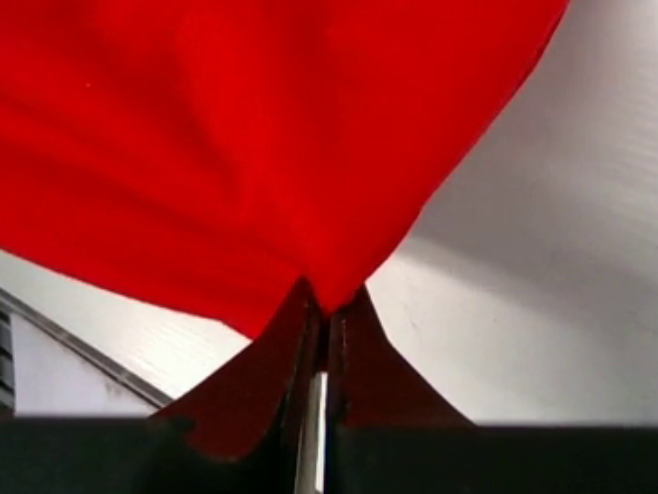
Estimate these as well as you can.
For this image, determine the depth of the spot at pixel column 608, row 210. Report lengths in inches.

9.2 inches

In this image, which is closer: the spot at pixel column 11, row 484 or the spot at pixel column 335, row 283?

the spot at pixel column 11, row 484

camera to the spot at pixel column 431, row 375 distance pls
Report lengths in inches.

11.7 inches

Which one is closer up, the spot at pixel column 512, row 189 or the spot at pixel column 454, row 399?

the spot at pixel column 512, row 189

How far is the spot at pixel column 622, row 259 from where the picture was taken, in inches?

9.3 inches

